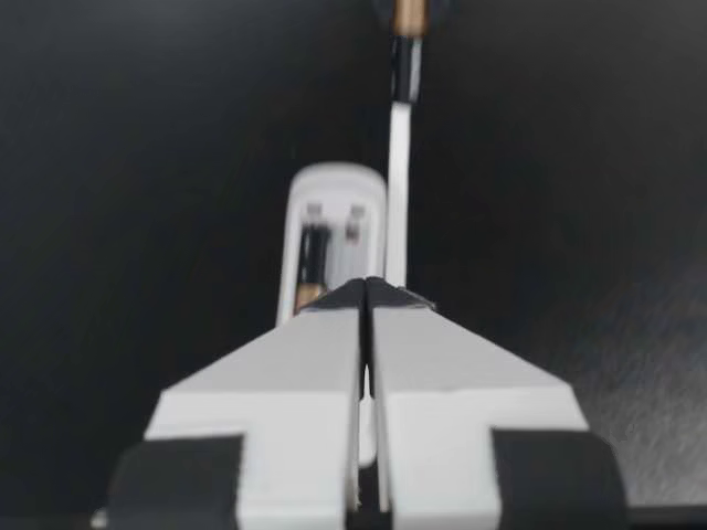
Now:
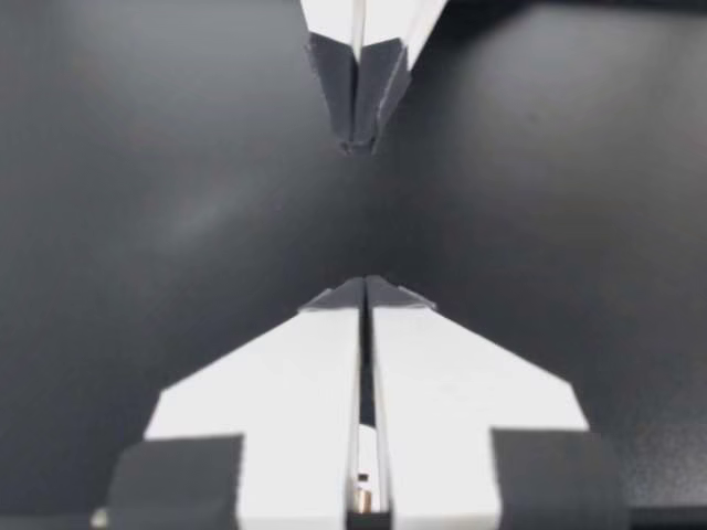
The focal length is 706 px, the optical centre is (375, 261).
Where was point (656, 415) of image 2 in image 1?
[648, 164]
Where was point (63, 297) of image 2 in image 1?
[50, 60]
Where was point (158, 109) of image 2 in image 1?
out of view
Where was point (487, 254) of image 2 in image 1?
[483, 16]
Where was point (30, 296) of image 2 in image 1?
[17, 59]
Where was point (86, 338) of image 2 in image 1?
[77, 97]
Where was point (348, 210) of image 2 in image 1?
out of view
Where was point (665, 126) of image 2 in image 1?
out of view
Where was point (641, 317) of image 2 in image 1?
[638, 74]
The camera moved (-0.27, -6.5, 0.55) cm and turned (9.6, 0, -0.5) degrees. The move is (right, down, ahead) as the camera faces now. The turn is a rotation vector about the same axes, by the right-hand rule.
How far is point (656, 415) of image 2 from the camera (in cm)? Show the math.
Match in image 1: (648, 164)
Lens distortion: small
Without the rotation = (648, 164) rotated by (-9.6, 0, 0.5) degrees = (646, 285)
Parallax in y = 285 - 415 = -130 px
Pixels from centre = 285 - 261 = 24 px
Depth = (focal length · move down - pixels from centre · move ahead) / parallax = (706 · (-6.5) - 24 · 0.55) / (-130) = (-4589 - 13.2) / (-130) = -4602.2 / (-130) = 35.4 cm
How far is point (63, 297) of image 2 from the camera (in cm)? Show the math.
Match in image 1: (50, 60)
Lens distortion: small
Without the rotation = (50, 60) rotated by (-9.6, 0, 0.5) degrees = (62, 180)
Parallax in y = 180 - 297 = -117 px
Pixels from centre = 180 - 261 = -81 px
Depth = (focal length · move down - pixels from centre · move ahead) / parallax = (706 · (-6.5) - (-81) · 0.55) / (-117) = (-4589 - (-44.55)) / (-117) = -4544.45 / (-117) = 38.8 cm
